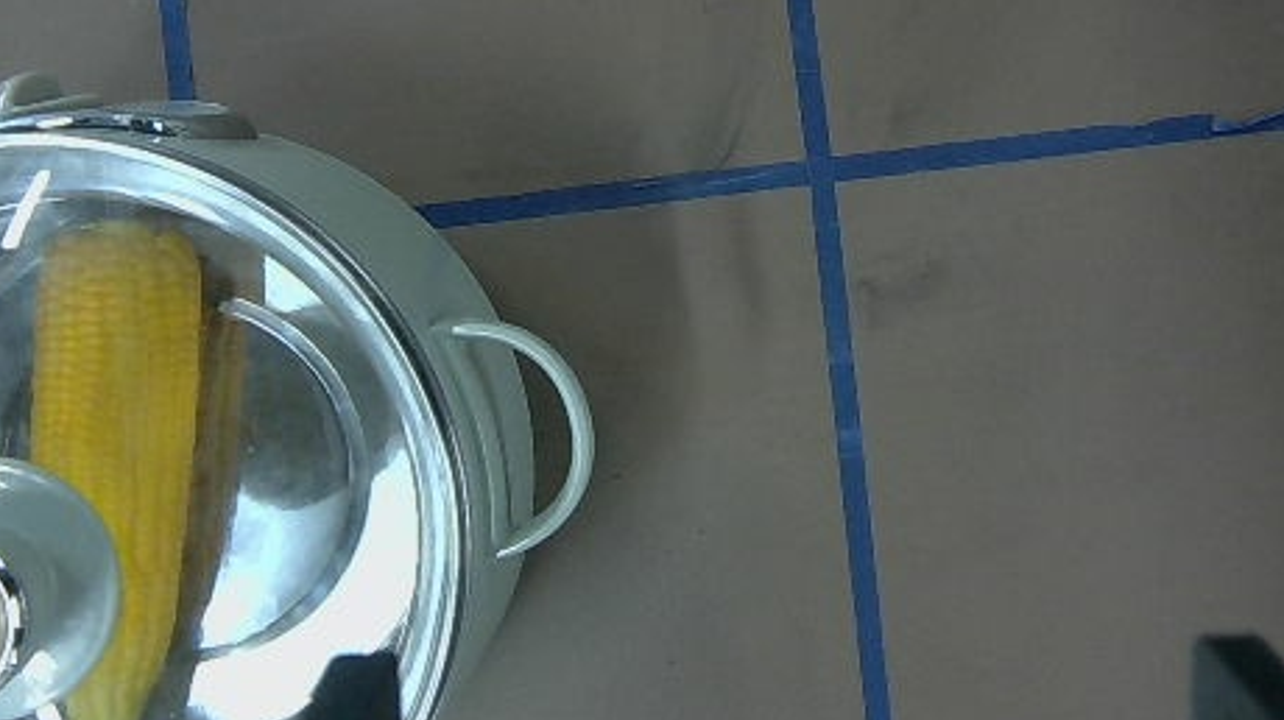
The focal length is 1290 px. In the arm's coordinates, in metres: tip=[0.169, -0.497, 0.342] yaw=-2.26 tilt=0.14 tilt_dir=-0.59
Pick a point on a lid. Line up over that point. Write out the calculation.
Lid: at (121, 464)
Where the gripper would land: (737, 378)
Error right in the image ≈ -0.199 m
Error up in the image ≈ -0.015 m
Image right, in the arm's axes = (cos(yaw), sin(yaw)) = (cos(-2.26), sin(-2.26)) = (-0.636, -0.772)
Image up, in the arm's axes = (-sin(yaw), cos(yaw)) = (0.772, -0.636)
Move = error right * image right + error up * image up = -0.199 * (-0.636, -0.772) + (-0.015) * (0.772, -0.636) = (0.115, 0.163) m
New position = tip + move = (0.169, -0.497) + (0.115, 0.163) = (0.284, -0.334) m
Distance to move = sqrt(0.115^2 + 0.163^2) = 0.199 m
Lined up before moving (within 0.02 m)? 0.199 >= 0.02, so no
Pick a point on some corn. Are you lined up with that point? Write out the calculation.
Corn: at (115, 330)
Where the gripper would land: (737, 378)
Error right in the image ≈ -0.199 m
Error up in the image ≈ 0.028 m
Image right, in the arm's axes = (cos(yaw), sin(yaw)) = (cos(-2.26), sin(-2.26)) = (-0.636, -0.772)
Image up, in the arm's axes = (-sin(yaw), cos(yaw)) = (0.772, -0.636)
Move = error right * image right + error up * image up = -0.199 * (-0.636, -0.772) + 0.028 * (0.772, -0.636) = (0.148, 0.136) m
New position = tip + move = (0.169, -0.497) + (0.148, 0.136) = (0.317, -0.361) m
Distance to move = sqrt(0.148^2 + 0.136^2) = 0.201 m
Lined up (within 0.02 m)? 0.201 >= 0.02, so no
